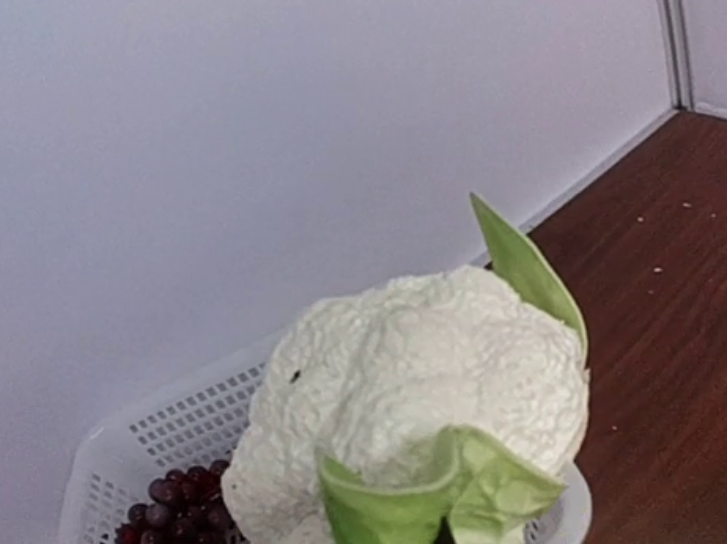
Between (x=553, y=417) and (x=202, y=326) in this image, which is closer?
(x=553, y=417)

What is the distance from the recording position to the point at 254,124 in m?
0.43

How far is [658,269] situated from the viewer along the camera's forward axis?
0.46 m

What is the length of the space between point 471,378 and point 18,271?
0.42 m

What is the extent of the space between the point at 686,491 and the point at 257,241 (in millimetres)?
402

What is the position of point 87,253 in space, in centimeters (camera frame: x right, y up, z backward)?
(-23.1, 1.3, -40.3)

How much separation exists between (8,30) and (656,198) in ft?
2.14

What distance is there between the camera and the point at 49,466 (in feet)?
1.44

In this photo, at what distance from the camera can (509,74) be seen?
535 millimetres

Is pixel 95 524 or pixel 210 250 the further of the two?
pixel 210 250

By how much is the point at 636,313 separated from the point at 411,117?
28.3 centimetres

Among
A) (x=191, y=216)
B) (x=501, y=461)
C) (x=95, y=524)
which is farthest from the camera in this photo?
(x=191, y=216)

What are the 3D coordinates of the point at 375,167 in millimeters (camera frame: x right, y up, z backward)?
(11, 100, -501)

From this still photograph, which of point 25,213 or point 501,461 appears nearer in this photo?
point 501,461

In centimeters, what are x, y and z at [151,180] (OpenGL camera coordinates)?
(-17.5, 7.4, -40.9)

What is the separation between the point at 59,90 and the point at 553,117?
1.715 feet

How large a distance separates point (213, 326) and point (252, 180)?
0.14 m

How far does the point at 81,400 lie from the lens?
0.44m

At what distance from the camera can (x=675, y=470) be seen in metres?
0.31

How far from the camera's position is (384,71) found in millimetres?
471

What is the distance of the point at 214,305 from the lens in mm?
473

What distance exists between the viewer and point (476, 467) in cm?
8.0

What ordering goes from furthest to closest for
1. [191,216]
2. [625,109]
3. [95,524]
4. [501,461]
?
[625,109]
[191,216]
[95,524]
[501,461]
